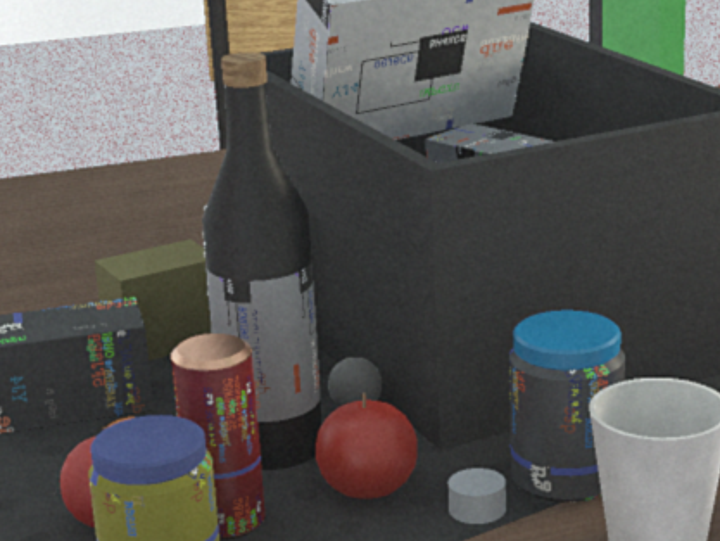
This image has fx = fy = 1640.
[INFO] the can at (225, 424) depth estimate: 109.0 cm
[INFO] depth of the surface at (225, 481): 110.4 cm
[INFO] distance from camera to the surface at (505, 450): 122.5 cm
[INFO] closer to viewer the surface at (658, 498) vs the box at (416, 33): The surface at (658, 498)
[INFO] camera range to the cup at (658, 472): 102.0 cm
[INFO] the can at (225, 424) → the box at (416, 33) length: 44.2 cm
[INFO] farthest of the surface at (251, 163) and the surface at (166, 386): The surface at (166, 386)
[INFO] estimated depth of the surface at (472, 178): 116.9 cm
